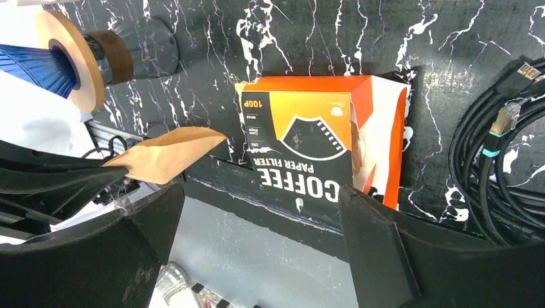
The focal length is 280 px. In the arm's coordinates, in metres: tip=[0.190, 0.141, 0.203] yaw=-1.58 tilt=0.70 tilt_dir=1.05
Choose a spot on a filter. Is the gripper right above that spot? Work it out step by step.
Filter: at (168, 154)
Spot straight below the gripper: (360, 106)
Error right in the image ≈ -0.171 m
Error up in the image ≈ -0.066 m
Image right, in the arm's axes = (cos(yaw), sin(yaw)) = (cos(-1.58), sin(-1.58)) = (-0.009, -1.000)
Image up, in the arm's axes = (-sin(yaw), cos(yaw)) = (1.000, -0.009)
Move = error right * image right + error up * image up = -0.171 * (-0.009, -1.000) + (-0.066) * (1.000, -0.009) = (-0.064, 0.172) m
Goal = tip + move = (0.190, 0.141) + (-0.064, 0.172) = (0.126, 0.313) m
Distance to move = sqrt((-0.064)^2 + 0.172^2) = 0.184 m
Lined up (within 0.02 m)? 0.184 >= 0.02, so no
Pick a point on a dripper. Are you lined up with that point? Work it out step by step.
Dripper: at (60, 64)
Spot straight below the gripper: (360, 106)
Error right in the image ≈ -0.301 m
Error up in the image ≈ 0.020 m
Image right, in the arm's axes = (cos(yaw), sin(yaw)) = (cos(-1.58), sin(-1.58)) = (-0.009, -1.000)
Image up, in the arm's axes = (-sin(yaw), cos(yaw)) = (1.000, -0.009)
Move = error right * image right + error up * image up = -0.301 * (-0.009, -1.000) + 0.020 * (1.000, -0.009) = (0.023, 0.301) m
Goal = tip + move = (0.190, 0.141) + (0.023, 0.301) = (0.213, 0.442) m
Distance to move = sqrt(0.023^2 + 0.301^2) = 0.302 m
Lined up (within 0.02 m)? 0.302 >= 0.02, so no
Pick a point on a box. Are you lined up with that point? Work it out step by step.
Box: at (309, 131)
Spot straight below the gripper: (360, 106)
Error right in the image ≈ -0.044 m
Error up in the image ≈ -0.033 m
Image right, in the arm's axes = (cos(yaw), sin(yaw)) = (cos(-1.58), sin(-1.58)) = (-0.009, -1.000)
Image up, in the arm's axes = (-sin(yaw), cos(yaw)) = (1.000, -0.009)
Move = error right * image right + error up * image up = -0.044 * (-0.009, -1.000) + (-0.033) * (1.000, -0.009) = (-0.033, 0.044) m
Goal = tip + move = (0.190, 0.141) + (-0.033, 0.044) = (0.157, 0.185) m
Distance to move = sqrt((-0.033)^2 + 0.044^2) = 0.055 m
Lined up (within 0.02 m)? 0.055 >= 0.02, so no
